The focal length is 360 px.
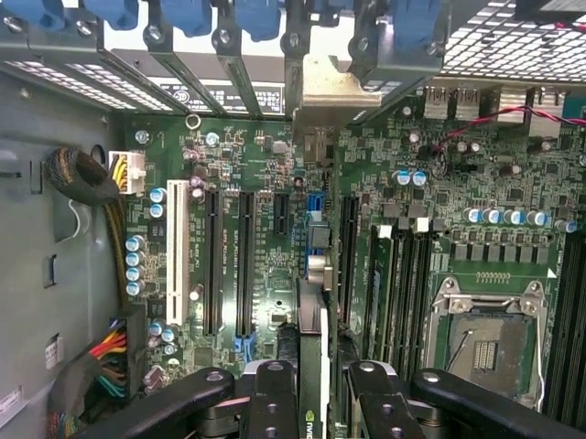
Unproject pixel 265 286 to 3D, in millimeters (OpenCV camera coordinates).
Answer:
(-17, 39, 225)

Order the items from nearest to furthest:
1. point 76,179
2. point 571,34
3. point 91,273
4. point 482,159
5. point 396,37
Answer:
point 396,37 < point 571,34 < point 76,179 < point 91,273 < point 482,159

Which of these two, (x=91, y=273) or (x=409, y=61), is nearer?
(x=409, y=61)

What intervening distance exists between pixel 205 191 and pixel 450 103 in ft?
0.488

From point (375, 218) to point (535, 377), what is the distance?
5.95 inches

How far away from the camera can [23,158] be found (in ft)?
0.468

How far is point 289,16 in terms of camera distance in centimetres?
10.3

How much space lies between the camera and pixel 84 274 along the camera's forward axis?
0.190m

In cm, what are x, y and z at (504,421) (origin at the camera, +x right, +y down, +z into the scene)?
(4.7, 4.4, 7.9)

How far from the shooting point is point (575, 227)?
21.7 cm

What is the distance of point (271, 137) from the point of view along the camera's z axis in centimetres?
21.3

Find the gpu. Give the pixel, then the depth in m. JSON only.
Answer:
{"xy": [311, 358], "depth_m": 0.127}

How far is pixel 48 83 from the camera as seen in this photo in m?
0.142

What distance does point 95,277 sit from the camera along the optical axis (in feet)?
0.657

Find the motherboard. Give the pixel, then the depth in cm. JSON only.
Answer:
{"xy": [266, 183], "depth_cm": 21.8}

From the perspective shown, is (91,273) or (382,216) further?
(382,216)

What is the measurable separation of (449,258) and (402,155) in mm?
71

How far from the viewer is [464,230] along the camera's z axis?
223mm

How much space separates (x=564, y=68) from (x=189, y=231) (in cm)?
20.8
